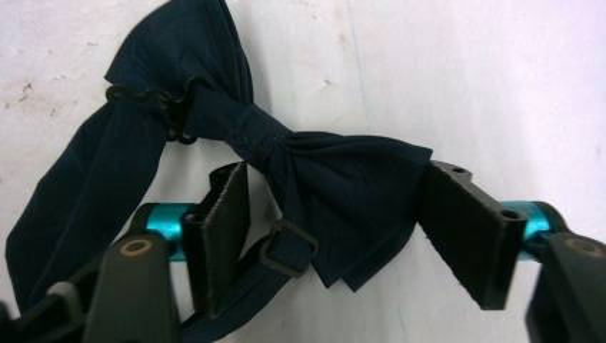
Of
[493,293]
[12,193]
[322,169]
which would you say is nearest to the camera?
[493,293]

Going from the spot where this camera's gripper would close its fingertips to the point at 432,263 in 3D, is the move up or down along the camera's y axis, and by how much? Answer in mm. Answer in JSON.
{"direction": "down", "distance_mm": 27}

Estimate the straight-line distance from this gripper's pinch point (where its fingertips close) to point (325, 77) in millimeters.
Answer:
43

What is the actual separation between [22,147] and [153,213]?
0.080m

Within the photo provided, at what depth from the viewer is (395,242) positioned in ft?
0.307

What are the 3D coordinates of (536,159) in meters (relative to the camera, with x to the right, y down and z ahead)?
(0.089, -0.004, 0.118)

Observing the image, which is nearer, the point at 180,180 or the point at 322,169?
the point at 322,169

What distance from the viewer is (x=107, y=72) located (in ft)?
0.355

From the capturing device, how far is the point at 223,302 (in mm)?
79

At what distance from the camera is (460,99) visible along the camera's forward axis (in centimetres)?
12.1

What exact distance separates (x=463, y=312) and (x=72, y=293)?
114 millimetres

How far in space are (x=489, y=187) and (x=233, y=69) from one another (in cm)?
10.1

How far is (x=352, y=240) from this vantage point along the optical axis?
0.088m

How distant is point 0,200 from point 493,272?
0.500ft

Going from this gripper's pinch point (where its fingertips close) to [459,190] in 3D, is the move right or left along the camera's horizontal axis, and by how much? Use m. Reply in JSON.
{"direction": "right", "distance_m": 0.027}

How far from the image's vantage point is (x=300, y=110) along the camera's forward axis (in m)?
0.117

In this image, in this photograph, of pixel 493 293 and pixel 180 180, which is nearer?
pixel 493 293

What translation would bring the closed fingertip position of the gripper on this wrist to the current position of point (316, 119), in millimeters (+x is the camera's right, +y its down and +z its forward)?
(-4, -26, 5)

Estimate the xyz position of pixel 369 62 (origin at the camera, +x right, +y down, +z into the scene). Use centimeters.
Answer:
(2.6, -4.3, 12.2)

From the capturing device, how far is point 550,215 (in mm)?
68

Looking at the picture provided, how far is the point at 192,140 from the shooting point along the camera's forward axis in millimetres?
108

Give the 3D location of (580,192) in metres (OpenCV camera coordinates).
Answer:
(0.105, 0.008, 0.116)

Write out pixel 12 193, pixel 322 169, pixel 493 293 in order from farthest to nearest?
pixel 12 193 > pixel 322 169 > pixel 493 293

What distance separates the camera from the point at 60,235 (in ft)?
0.266

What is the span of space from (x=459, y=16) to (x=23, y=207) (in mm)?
180

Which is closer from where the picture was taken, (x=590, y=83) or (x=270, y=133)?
(x=270, y=133)

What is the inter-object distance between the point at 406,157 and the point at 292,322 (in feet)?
0.221
